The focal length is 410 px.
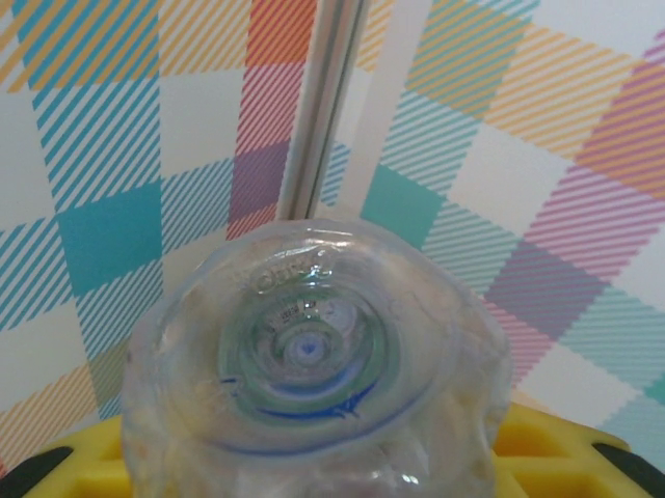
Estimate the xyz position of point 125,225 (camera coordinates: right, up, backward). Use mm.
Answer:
(-170, 21, -342)

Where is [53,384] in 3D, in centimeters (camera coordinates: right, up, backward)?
(-25.0, -12.3, -37.0)

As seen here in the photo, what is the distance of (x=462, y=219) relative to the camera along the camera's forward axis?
440 millimetres

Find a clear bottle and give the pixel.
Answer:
[313, 358]

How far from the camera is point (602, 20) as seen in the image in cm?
31.0

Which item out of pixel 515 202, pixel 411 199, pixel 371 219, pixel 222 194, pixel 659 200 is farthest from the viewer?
pixel 371 219

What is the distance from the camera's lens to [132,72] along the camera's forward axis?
0.901ft

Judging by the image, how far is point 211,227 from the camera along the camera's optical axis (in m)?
0.442

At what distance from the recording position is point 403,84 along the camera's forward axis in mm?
416

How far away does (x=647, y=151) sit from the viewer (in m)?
0.326

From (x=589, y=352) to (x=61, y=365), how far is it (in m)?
0.516

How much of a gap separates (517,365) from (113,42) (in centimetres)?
49.6

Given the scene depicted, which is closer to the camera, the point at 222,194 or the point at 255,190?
the point at 222,194

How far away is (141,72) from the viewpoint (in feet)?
0.919

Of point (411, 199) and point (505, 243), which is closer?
point (505, 243)

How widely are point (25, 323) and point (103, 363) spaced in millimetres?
118

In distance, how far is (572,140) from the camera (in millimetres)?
353

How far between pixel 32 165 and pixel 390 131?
32.8cm
